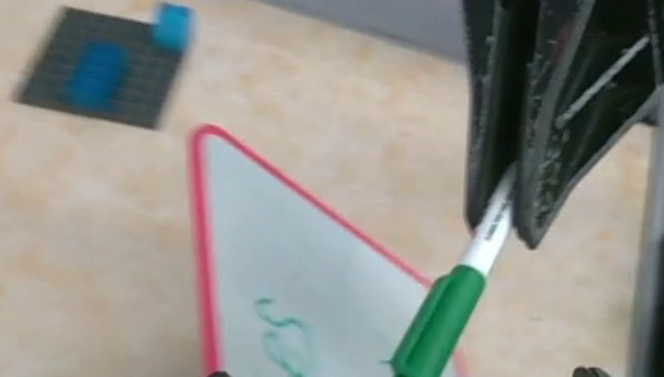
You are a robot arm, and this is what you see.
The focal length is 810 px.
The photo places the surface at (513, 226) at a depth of 24.0 centimeters.
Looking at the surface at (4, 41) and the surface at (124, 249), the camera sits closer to the surface at (124, 249).
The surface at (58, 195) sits 70.0 centimeters from the camera.
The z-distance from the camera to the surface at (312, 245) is 49.9 centimeters.
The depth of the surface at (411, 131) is 79.7 centimeters.
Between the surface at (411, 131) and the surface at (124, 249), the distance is 29.6 centimeters.
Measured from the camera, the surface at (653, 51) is 25.8 centimeters away.
